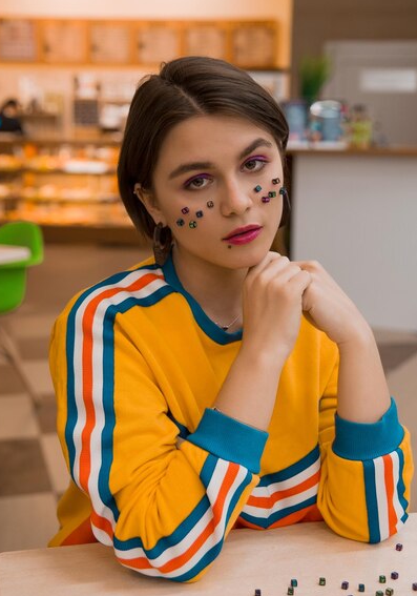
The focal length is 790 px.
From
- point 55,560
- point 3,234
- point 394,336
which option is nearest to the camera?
point 55,560

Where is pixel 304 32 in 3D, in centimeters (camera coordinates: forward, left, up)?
(929, -112, 312)

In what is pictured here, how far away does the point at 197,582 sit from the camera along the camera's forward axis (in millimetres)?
872

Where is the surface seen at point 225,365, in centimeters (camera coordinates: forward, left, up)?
(108, -2, -9)

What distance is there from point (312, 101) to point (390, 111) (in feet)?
12.7

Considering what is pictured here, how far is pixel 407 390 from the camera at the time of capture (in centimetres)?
399

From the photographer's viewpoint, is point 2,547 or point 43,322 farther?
point 43,322

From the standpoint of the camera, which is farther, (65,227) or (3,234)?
(65,227)

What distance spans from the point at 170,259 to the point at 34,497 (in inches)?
74.2

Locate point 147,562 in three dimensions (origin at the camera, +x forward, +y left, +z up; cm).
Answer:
(88, 7, -29)

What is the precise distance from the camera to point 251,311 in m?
0.99

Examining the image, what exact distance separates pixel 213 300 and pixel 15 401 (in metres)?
2.92

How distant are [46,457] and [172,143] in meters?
2.36

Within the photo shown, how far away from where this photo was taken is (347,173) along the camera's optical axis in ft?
17.3

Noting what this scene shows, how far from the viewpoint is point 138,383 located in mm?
996

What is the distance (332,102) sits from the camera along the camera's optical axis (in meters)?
5.71

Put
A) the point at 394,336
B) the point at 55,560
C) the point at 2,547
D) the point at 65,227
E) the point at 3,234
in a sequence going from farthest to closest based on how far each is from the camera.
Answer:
1. the point at 65,227
2. the point at 394,336
3. the point at 3,234
4. the point at 2,547
5. the point at 55,560

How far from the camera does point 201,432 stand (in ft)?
3.03

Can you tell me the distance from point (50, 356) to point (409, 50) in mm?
9058

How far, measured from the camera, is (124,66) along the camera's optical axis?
984 centimetres

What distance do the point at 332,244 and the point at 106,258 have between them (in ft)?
11.8

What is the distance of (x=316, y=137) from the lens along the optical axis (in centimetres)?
550

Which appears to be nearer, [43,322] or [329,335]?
[329,335]
